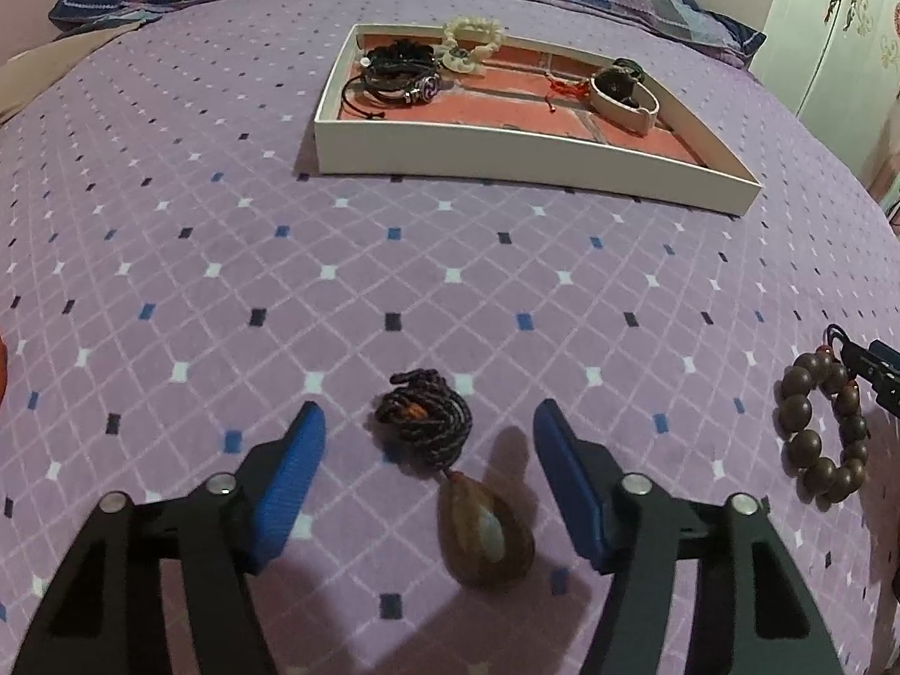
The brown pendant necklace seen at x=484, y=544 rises 16mm from the bed.
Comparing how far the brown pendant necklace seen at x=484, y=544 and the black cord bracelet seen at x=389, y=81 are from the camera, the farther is the black cord bracelet.
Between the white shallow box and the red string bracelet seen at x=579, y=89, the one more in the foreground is the white shallow box.
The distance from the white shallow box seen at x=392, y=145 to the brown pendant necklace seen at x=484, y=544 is 190mm.
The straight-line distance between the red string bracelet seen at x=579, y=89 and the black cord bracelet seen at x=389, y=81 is 196mm.
